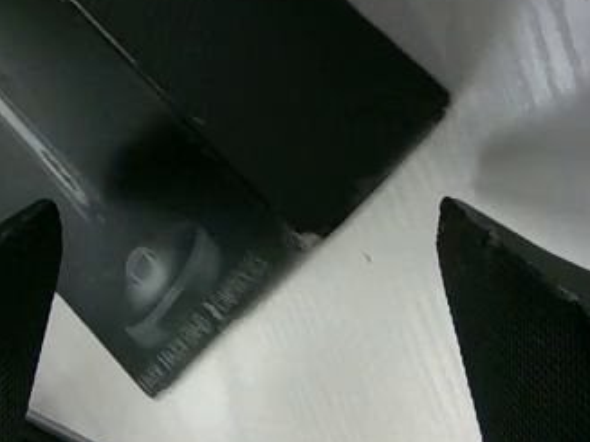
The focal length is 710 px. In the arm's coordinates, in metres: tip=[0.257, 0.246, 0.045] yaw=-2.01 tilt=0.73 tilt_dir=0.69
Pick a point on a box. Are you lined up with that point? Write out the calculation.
Box: pixel (80, 17)
Going straight down, the gripper lands at: (245, 217)
Error right in the picture: about -0.023 m
Error up in the picture: about 0.045 m
Picture right, in the arm's axes = (cos(yaw), sin(yaw)) = (cos(-2.01), sin(-2.01)) = (-0.425, -0.905)
Picture up, in the arm's axes = (-sin(yaw), cos(yaw)) = (0.905, -0.425)
Move = error right * picture right + error up * picture up = -0.023 * (-0.425, -0.905) + 0.045 * (0.905, -0.425) = (0.050, 0.002) m
Goal = tip + move = (0.257, 0.246) + (0.050, 0.002) = (0.307, 0.248) m
Distance to move = sqrt(0.050^2 + 0.002^2) = 0.050 m
Lined up (within 0.02 m)? 0.050 >= 0.02, so no
